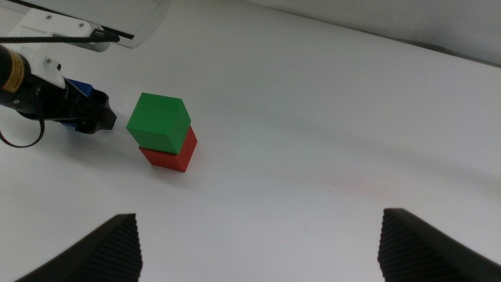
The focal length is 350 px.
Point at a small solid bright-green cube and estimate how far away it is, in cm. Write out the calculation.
Position in the image: (159, 121)
Edges: (131, 117), (188, 128)
Size in pixels = √((188 - 131)² + (128 - 117)²) = 58 px
Physical size ≈ 7.0 cm
Depth = focal length · physical size / size in pixels = 350 · 7.0 / 58 = 42.2 cm
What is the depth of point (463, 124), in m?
0.474
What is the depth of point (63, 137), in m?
0.510
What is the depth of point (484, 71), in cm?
51.2
